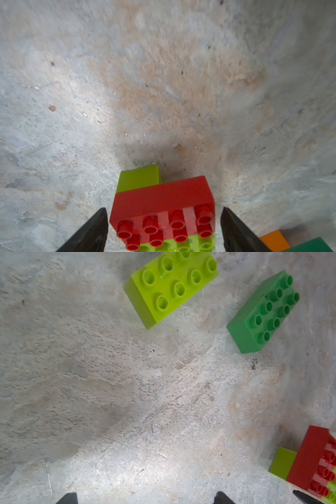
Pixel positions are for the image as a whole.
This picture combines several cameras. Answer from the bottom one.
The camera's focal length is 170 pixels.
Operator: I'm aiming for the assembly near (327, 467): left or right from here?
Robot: The assembly near (327, 467)? right.
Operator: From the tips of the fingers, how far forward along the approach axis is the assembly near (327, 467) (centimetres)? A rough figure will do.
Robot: 6 cm ahead.
